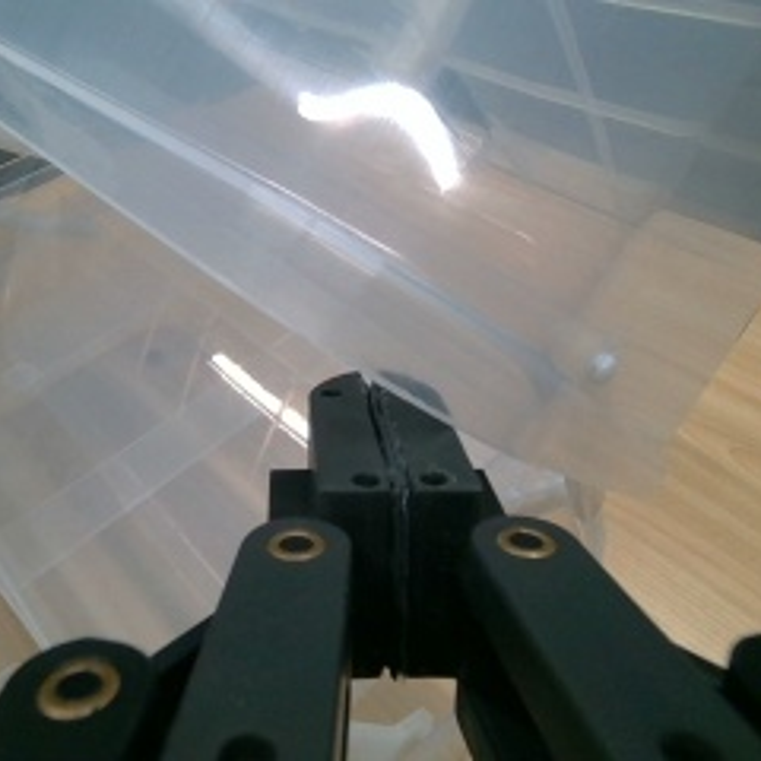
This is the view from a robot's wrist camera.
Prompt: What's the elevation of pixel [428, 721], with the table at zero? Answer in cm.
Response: Its height is 0.0cm.

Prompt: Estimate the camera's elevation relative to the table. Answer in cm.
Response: It's 30.1cm up.

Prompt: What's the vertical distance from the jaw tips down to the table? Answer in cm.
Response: The tips are 21.3cm up.

